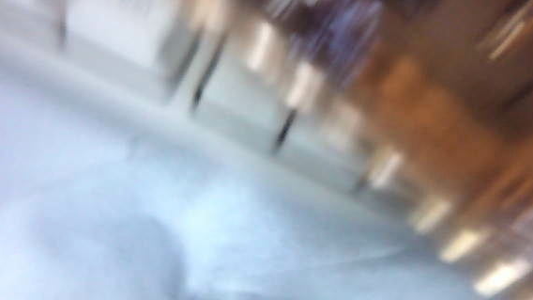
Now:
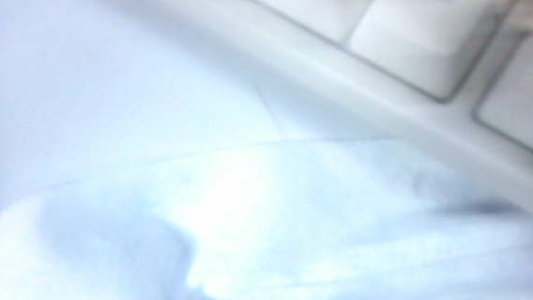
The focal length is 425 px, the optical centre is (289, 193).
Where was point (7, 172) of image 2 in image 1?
out of view
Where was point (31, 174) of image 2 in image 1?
out of view
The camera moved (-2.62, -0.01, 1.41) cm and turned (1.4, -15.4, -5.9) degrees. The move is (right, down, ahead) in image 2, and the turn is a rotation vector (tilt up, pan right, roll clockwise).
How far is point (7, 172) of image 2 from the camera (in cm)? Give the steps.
In image 1: out of view, so can't triangulate
Estimated depth ≈ 12.2 cm
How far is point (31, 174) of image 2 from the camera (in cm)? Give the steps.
In image 1: out of view, so can't triangulate
Estimated depth ≈ 11.9 cm
